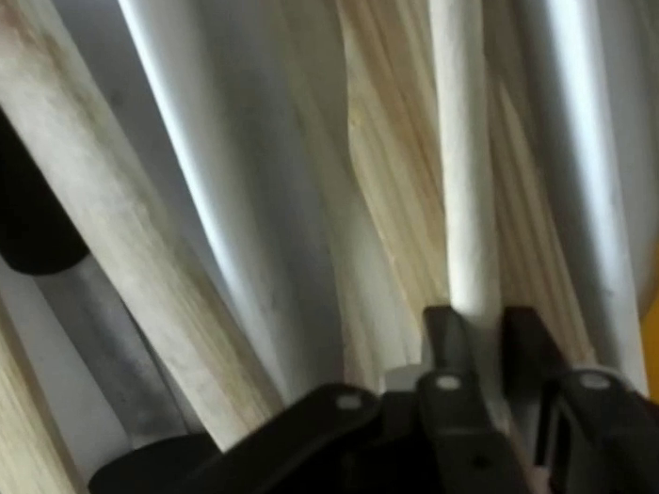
Euclidean the pale wooden spoon located at (x=464, y=126)–the point at (x=646, y=150): 73mm
camera range to the point at (x=101, y=110): 162mm
estimated depth of the point at (x=202, y=331): 168mm
the point at (x=190, y=369) to the point at (x=262, y=469) straight line: 74mm
the point at (x=618, y=23) to the point at (x=202, y=331) dist: 133mm
